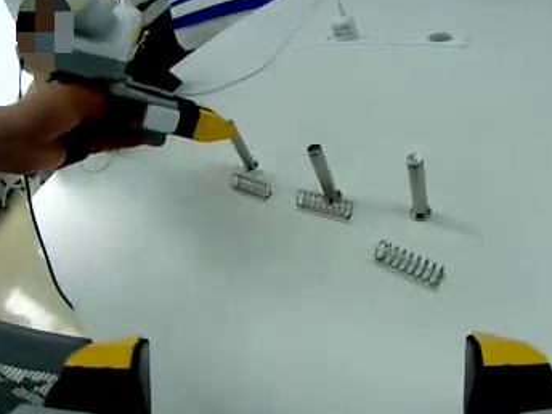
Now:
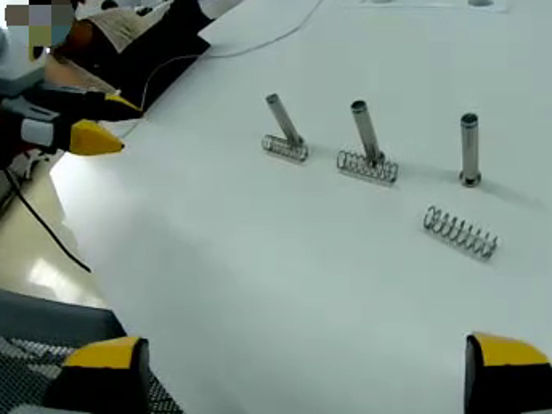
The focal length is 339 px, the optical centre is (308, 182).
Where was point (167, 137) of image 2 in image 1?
[140, 173]
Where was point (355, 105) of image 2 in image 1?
[311, 148]
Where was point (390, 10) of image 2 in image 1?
[353, 48]
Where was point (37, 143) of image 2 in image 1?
moved
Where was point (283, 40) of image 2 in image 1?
[251, 79]
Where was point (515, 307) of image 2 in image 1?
[462, 329]
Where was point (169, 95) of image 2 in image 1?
hidden
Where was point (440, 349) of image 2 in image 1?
[391, 369]
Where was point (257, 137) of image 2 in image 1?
[225, 175]
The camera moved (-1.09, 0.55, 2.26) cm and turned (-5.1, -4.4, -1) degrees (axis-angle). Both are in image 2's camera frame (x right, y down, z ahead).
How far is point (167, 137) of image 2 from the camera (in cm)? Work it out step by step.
In image 1: (140, 173)
Lens distortion: too large to triangulate
Estimated depth ≈ 44.9 cm
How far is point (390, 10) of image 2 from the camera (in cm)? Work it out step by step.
In image 1: (353, 48)
Lens distortion: too large to triangulate
Estimated depth ≈ 47.6 cm
